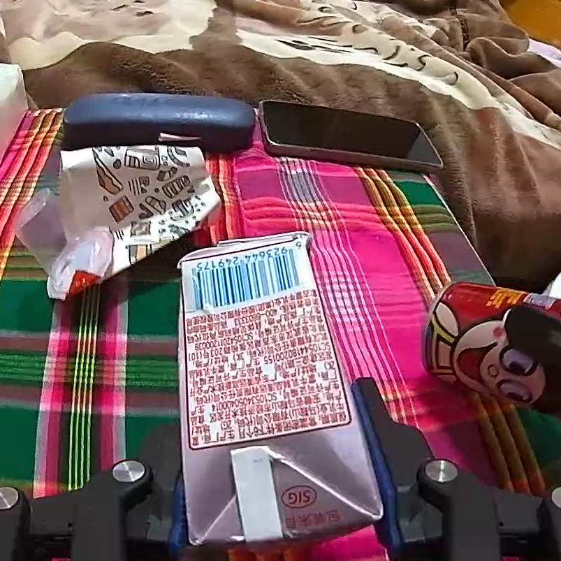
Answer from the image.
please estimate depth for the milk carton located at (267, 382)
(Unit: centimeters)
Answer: 9.3 cm.
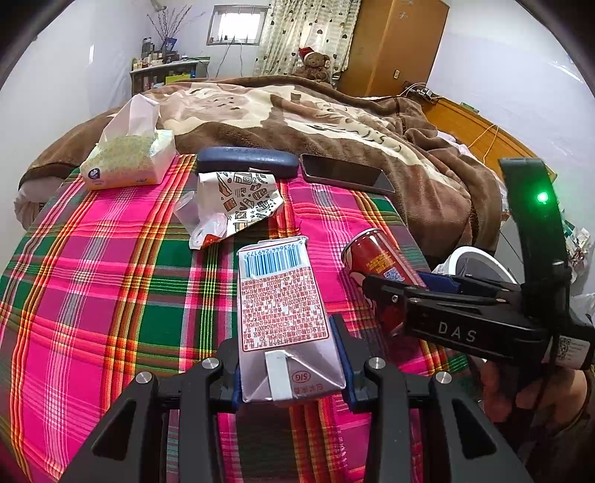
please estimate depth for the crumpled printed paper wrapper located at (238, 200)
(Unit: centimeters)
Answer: 22.6 cm.
